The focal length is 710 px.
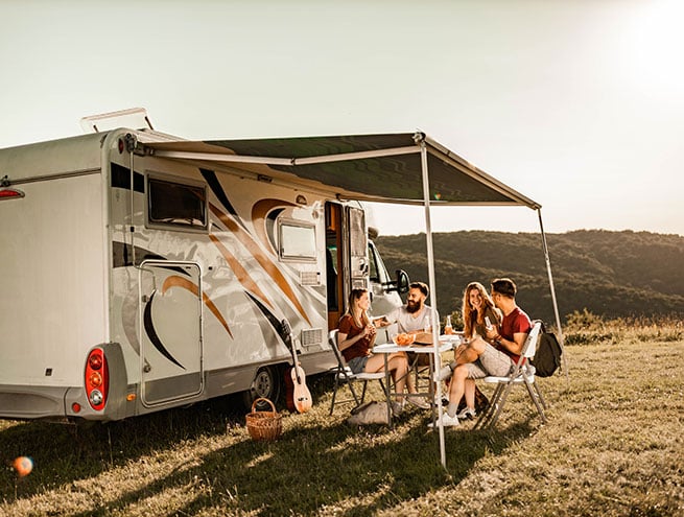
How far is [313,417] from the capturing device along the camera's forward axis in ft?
21.0

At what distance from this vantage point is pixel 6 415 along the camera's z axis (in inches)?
201

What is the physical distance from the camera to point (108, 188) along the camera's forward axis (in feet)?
16.1

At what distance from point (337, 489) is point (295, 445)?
1150 millimetres

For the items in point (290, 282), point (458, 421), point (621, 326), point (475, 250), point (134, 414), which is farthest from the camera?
point (475, 250)

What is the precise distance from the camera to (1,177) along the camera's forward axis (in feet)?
17.8

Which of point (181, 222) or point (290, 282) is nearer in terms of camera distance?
point (181, 222)

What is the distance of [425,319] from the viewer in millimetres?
6371

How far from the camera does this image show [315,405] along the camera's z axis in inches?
278

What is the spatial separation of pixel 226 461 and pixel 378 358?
172 cm

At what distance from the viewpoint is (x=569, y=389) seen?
23.8 ft

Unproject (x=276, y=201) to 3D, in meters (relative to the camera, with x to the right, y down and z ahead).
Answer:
(-0.62, -0.54, 6.71)

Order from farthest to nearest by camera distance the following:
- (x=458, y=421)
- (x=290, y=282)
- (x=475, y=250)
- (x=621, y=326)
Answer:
(x=475, y=250), (x=621, y=326), (x=290, y=282), (x=458, y=421)

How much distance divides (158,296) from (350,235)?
3.17 metres

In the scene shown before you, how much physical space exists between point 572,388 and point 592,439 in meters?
2.28

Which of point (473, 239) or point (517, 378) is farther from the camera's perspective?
point (473, 239)

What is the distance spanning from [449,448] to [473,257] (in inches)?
1984

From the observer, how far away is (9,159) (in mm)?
5434

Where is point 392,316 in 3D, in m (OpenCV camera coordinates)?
(0.46, 0.54, 6.57)

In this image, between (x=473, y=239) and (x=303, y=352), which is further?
(x=473, y=239)

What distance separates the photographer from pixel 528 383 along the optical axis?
575 cm

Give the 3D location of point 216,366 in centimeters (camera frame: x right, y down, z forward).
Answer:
(-101, 87, 573)

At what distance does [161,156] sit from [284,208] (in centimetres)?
173
